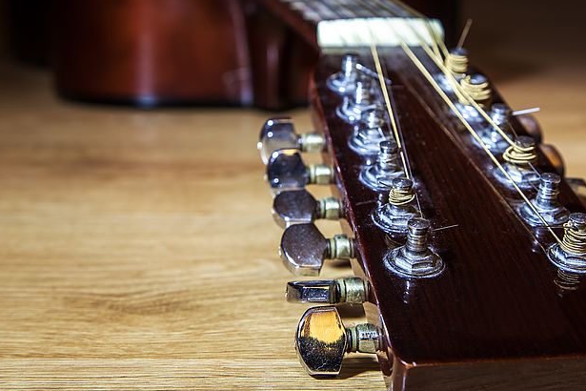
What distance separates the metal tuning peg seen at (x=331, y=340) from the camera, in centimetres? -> approx. 53.4 centimetres
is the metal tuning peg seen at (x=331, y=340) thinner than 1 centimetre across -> no
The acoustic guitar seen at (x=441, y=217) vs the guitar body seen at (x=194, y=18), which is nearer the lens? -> the acoustic guitar
